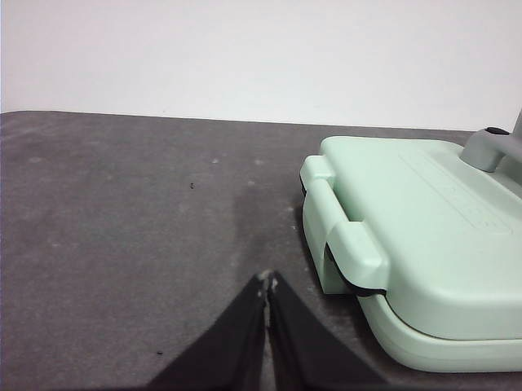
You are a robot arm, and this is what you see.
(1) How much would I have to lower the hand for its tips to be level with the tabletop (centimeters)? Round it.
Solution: 13cm
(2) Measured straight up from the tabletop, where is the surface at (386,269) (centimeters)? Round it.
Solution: 7cm
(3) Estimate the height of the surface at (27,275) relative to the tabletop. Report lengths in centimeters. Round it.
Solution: 0cm
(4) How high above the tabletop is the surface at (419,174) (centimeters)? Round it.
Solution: 8cm
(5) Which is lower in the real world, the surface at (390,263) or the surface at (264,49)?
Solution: the surface at (390,263)
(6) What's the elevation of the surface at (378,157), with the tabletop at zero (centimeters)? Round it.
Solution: 8cm
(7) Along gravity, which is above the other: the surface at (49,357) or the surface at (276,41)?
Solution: the surface at (276,41)
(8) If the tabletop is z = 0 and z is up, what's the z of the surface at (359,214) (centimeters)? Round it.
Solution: 7cm
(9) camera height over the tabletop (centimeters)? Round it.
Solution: 21cm
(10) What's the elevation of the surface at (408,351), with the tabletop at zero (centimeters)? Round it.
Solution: 3cm
